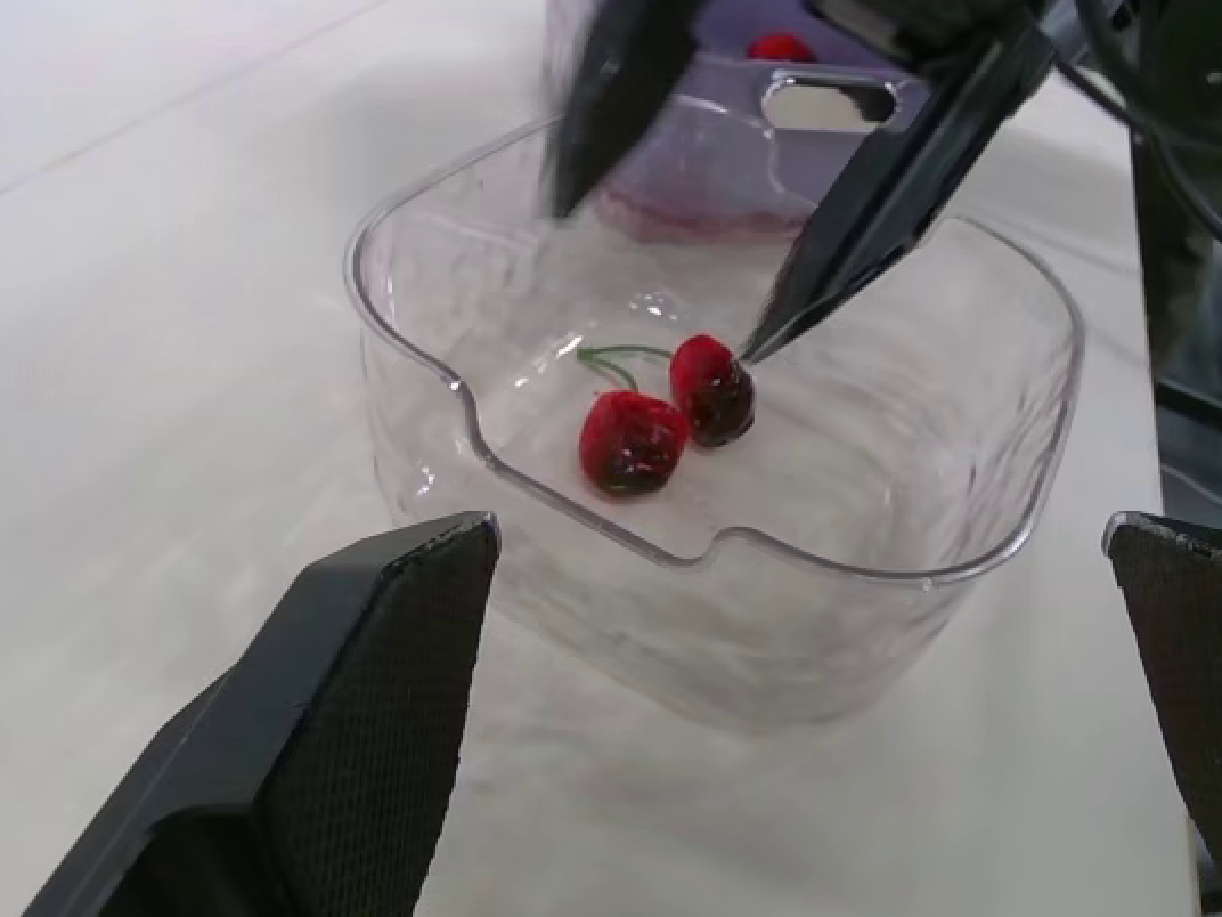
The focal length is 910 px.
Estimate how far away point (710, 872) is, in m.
0.190
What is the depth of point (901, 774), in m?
0.218
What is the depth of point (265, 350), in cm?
25.9
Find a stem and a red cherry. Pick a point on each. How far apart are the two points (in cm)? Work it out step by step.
Stem: at (591, 359), depth: about 29.6 cm
Red cherry: at (712, 388), depth: about 27.3 cm
Difference across the image: about 4.2 cm
Depth difference = 29.6 - 27.3 = 2.3 cm
Total distance = sqrt(difference across the image^2 + depth difference^2) = sqrt(4.2^2 + 2.3^2) = 4.8 cm
